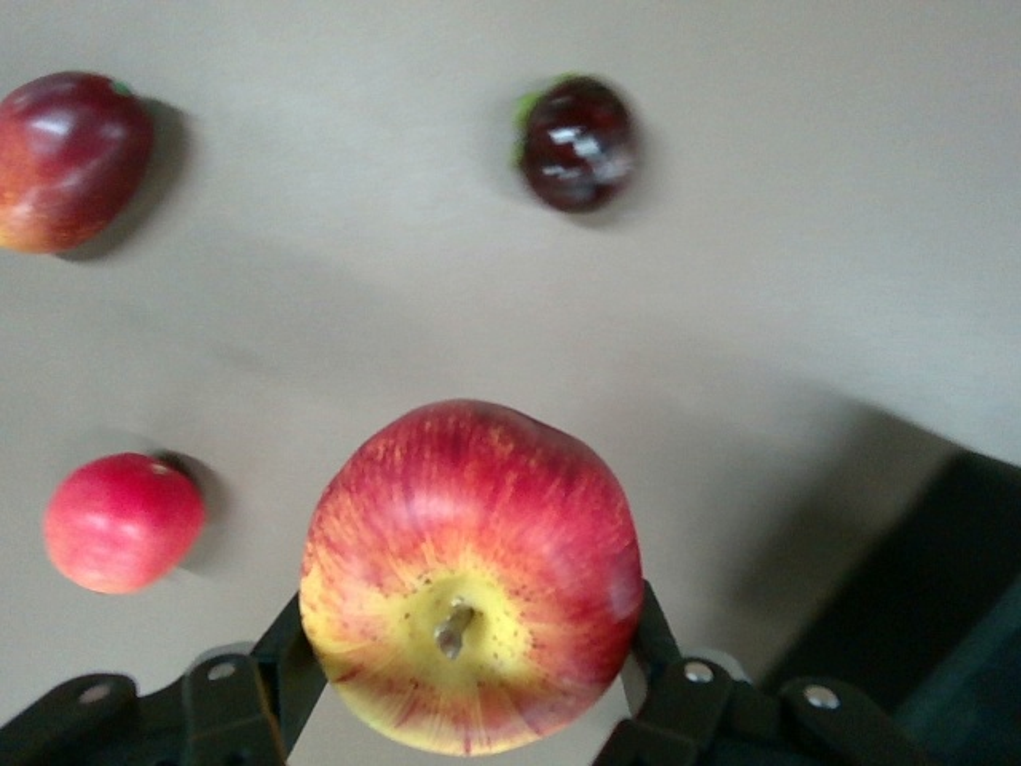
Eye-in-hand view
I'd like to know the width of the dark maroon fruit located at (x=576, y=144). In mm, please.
56
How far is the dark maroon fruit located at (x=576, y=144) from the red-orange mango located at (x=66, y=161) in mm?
257
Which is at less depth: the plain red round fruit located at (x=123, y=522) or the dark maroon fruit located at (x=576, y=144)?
dark maroon fruit
